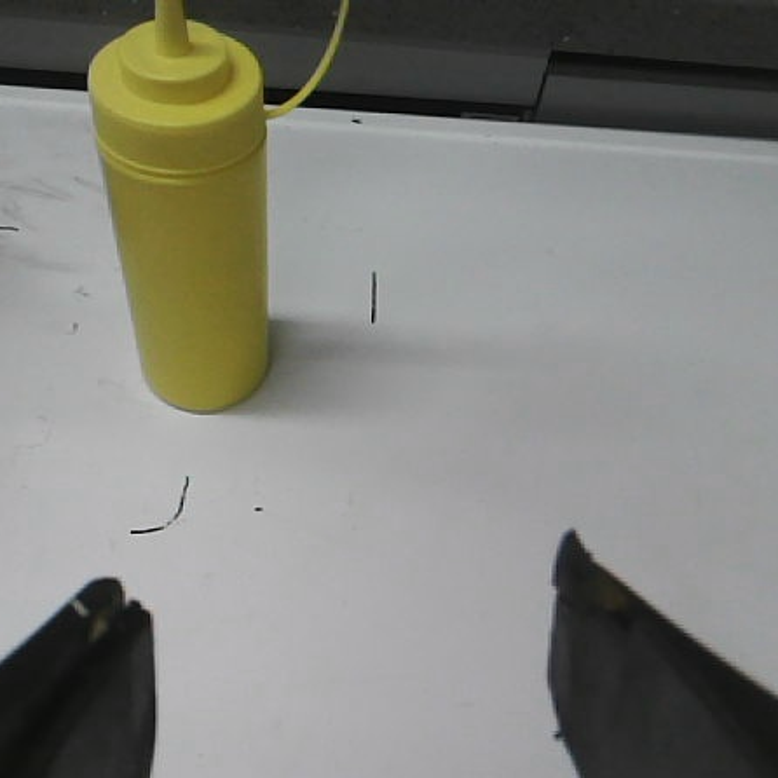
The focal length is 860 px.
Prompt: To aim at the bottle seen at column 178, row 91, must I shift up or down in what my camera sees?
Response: up

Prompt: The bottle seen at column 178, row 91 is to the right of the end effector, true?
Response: no

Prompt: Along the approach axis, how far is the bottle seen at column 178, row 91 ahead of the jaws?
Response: roughly 20.5 centimetres

